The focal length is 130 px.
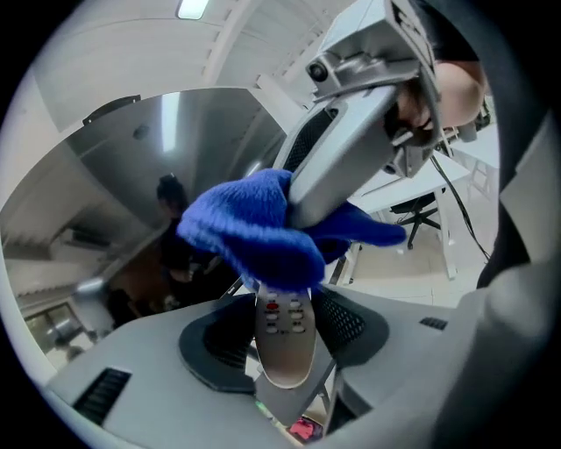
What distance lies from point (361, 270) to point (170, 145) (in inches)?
68.71

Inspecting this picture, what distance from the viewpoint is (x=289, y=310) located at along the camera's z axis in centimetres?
7.6

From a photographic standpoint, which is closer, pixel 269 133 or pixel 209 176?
pixel 209 176

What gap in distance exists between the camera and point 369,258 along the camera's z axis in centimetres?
137.3

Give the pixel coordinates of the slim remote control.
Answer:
(287,354)

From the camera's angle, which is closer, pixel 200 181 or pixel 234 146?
pixel 200 181

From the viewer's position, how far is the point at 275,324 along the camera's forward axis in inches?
2.66

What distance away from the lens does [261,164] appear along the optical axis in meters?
0.456

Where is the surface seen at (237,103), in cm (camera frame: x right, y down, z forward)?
(-20.1, -53.6, 46.1)

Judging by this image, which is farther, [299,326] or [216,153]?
[216,153]

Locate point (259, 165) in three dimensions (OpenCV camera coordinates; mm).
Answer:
(-81, -205, 447)

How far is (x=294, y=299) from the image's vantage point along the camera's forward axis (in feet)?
0.274

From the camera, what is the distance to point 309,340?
0.061 meters

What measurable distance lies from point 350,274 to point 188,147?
1643 mm

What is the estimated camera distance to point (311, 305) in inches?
3.15

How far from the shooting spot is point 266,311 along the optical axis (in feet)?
0.243

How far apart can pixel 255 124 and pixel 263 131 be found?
0.047 metres

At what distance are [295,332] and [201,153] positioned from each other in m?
0.454
